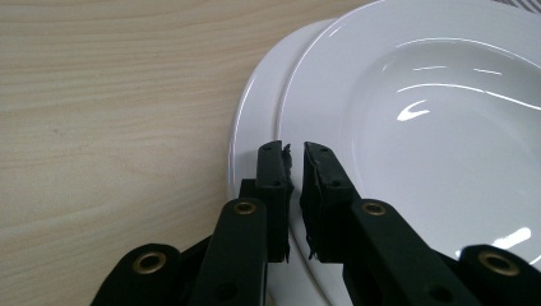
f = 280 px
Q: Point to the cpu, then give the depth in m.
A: I'd need a view that shows the cpu, and this one doesn't.
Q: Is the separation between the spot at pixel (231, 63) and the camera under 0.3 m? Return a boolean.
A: true
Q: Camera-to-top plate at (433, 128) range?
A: about 0.173 m
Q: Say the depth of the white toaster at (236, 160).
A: There isn't a white toaster in this view.
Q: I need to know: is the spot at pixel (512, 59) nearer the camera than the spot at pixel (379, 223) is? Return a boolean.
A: false
